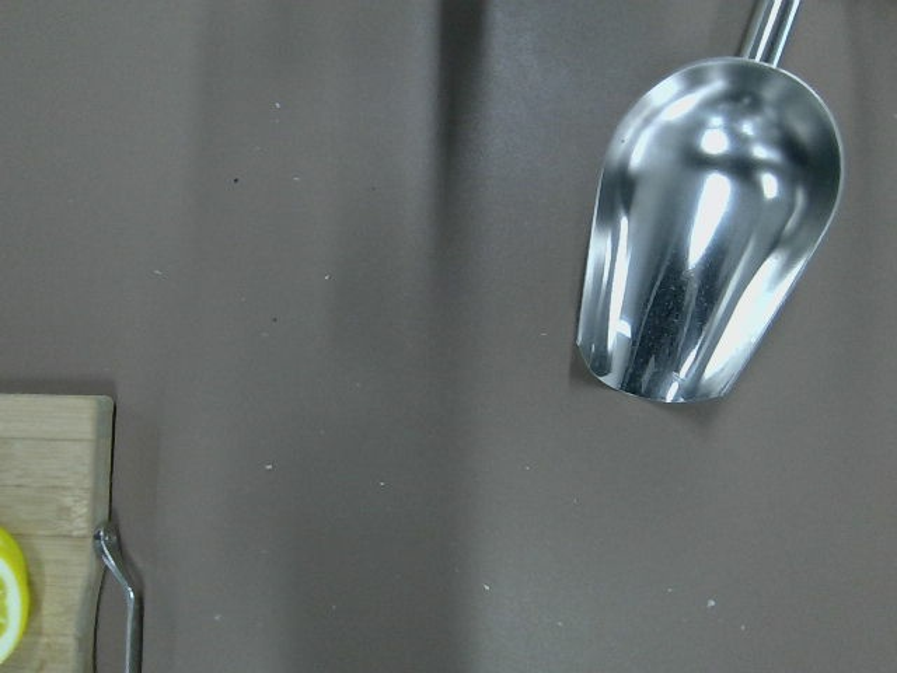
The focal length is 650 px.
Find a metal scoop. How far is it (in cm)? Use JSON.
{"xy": [721, 175], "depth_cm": 28.6}
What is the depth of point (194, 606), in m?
0.312
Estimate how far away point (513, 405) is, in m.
0.311
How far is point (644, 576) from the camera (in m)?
0.302
